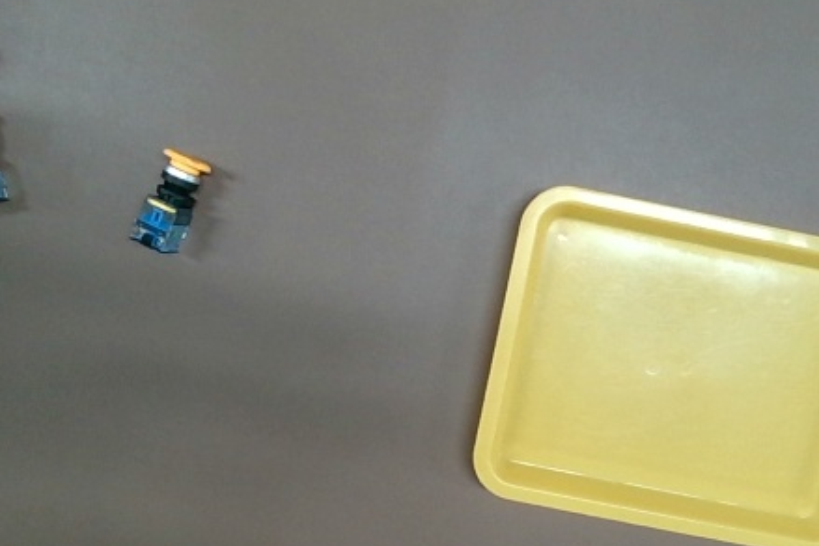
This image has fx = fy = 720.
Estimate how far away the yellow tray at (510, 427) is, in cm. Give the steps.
Real size ≈ 26.1 cm
Opposite edges: (667, 529), (729, 220)
Size in pixels = √((729 − 667)² + (529 − 220)²) = 315 px
Depth = focal length × real size ÷ size in pixels = 720 × 26.1 ÷ 315 = 59.7 cm
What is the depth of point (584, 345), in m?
0.616
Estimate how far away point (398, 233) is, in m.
0.607
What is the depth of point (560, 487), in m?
0.616
